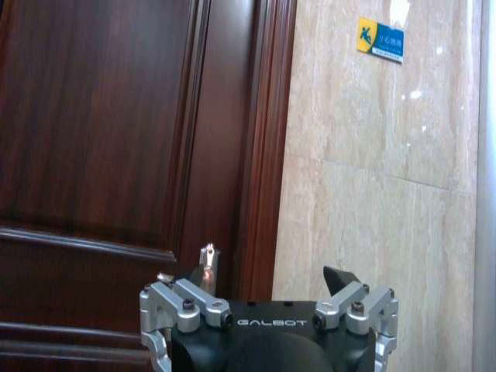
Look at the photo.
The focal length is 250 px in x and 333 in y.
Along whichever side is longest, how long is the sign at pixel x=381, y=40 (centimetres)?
11.3 centimetres
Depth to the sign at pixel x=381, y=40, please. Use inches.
22.7 inches
